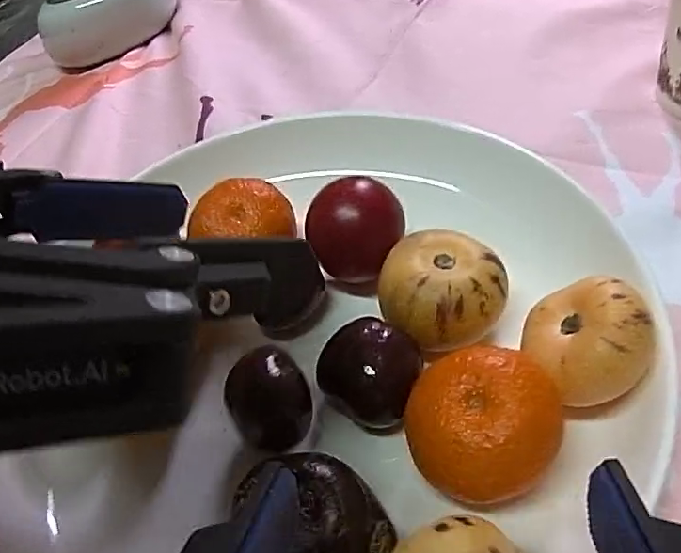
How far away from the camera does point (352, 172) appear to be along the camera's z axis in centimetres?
26.6

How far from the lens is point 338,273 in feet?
0.716

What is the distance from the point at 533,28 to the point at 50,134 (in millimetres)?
368

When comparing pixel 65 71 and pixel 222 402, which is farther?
pixel 65 71

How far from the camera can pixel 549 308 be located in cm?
17.8

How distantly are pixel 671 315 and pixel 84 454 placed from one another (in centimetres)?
23.5

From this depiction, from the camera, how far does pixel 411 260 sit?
198 millimetres

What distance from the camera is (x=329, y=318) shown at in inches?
8.84

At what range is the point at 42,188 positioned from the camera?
0.151 meters

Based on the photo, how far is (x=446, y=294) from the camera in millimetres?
185

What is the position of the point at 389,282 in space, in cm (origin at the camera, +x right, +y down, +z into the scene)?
(1.7, 0.2, 19.7)

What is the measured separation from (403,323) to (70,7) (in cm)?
44.5

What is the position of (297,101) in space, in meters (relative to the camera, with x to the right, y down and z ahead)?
(-0.029, -0.110, 0.355)

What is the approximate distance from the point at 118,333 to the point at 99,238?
0.322 feet

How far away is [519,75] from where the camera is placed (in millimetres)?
341

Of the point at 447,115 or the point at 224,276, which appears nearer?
the point at 224,276

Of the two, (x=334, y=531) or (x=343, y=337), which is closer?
(x=334, y=531)

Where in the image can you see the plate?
[623, 449]
